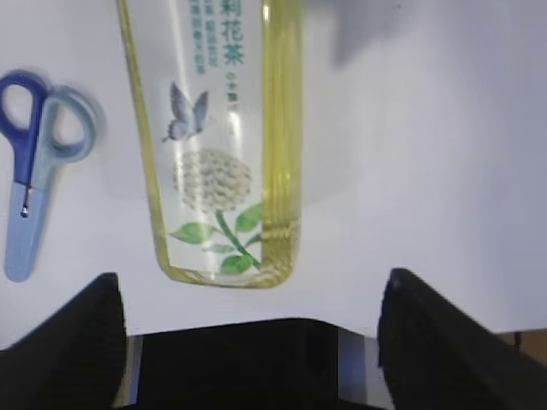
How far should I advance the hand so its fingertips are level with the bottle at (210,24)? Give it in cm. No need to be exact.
about 6 centimetres
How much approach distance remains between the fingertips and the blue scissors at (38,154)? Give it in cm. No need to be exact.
about 13 centimetres
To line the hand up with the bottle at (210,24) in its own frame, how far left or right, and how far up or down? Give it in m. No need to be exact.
left by 0.01 metres / up by 0.05 metres
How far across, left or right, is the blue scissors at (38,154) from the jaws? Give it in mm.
left by 101 millimetres
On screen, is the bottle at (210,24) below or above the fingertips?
above
